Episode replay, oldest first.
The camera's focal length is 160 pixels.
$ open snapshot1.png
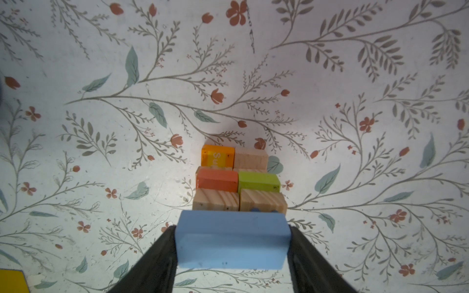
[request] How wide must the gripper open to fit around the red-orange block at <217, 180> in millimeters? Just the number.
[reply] 15
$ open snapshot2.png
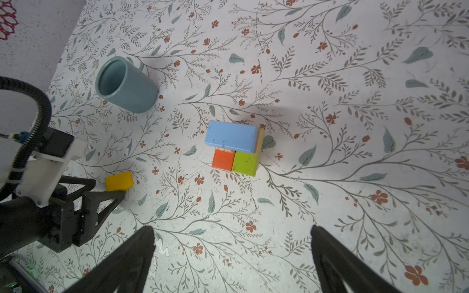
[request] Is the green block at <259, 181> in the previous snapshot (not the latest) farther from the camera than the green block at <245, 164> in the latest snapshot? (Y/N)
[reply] N
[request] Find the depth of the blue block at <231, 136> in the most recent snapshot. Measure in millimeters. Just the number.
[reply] 191
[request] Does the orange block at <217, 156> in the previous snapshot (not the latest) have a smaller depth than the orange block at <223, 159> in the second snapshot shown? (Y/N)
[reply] Y
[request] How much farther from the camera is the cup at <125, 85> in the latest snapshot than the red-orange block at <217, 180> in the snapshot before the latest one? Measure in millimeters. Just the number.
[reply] 159
